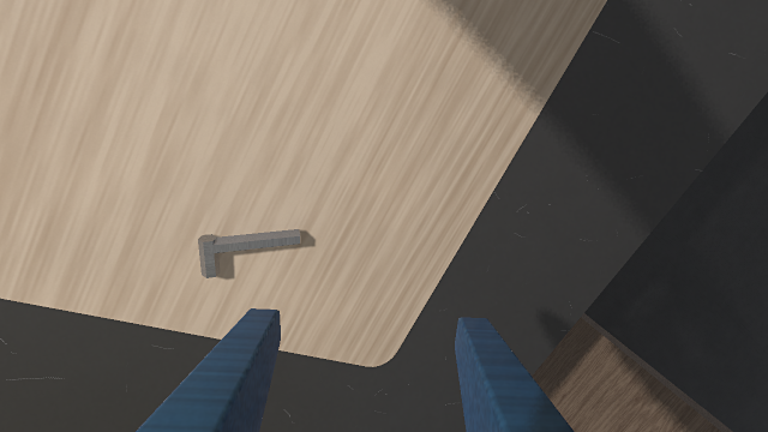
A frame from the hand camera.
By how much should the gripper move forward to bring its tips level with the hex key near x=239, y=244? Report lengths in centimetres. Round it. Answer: about 15 cm
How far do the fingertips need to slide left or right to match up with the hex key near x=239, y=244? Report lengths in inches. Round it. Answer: left: 3 in
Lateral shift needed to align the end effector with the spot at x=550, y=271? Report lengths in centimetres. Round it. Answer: right: 14 cm
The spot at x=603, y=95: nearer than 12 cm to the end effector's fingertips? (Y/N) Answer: N
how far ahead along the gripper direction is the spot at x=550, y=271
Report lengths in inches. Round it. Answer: about 10 in
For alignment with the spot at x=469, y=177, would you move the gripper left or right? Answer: right
